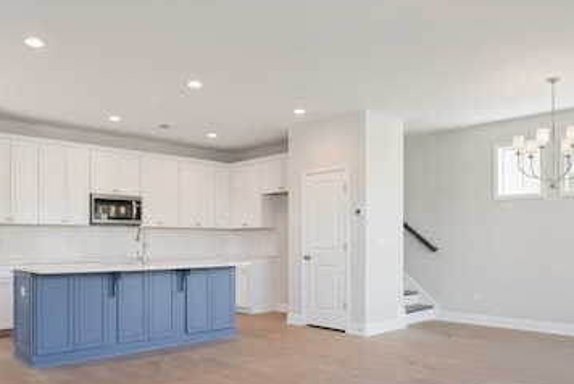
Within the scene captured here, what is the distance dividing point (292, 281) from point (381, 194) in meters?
1.76

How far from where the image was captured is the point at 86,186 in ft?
23.0

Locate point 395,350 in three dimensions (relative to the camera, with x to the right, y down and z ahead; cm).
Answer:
(118, 173, 526)

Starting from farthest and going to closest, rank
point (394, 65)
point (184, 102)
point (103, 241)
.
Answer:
point (103, 241)
point (184, 102)
point (394, 65)

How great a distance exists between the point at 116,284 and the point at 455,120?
4907 millimetres

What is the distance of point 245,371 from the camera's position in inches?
172

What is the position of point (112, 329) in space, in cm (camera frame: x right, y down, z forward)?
(-181, 143, 499)

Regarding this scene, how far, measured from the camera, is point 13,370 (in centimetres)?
441

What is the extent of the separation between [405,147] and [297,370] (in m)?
4.71

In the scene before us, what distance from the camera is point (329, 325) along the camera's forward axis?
6.45 m

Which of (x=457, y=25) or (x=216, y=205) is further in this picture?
(x=216, y=205)

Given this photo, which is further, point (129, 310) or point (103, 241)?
point (103, 241)

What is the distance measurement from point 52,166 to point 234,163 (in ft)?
10.00

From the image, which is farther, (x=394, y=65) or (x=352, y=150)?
(x=352, y=150)

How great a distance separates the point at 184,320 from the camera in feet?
18.3

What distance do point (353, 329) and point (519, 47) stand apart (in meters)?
3.65

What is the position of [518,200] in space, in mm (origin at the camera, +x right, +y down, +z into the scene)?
(3156, 141, 6831)

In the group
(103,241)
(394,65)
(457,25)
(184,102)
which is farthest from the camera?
(103,241)

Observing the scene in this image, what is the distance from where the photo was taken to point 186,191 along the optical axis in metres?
8.17

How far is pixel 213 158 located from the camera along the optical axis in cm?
916

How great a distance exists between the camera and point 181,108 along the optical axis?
627cm

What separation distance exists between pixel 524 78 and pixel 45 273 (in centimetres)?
505

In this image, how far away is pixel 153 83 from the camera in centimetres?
526
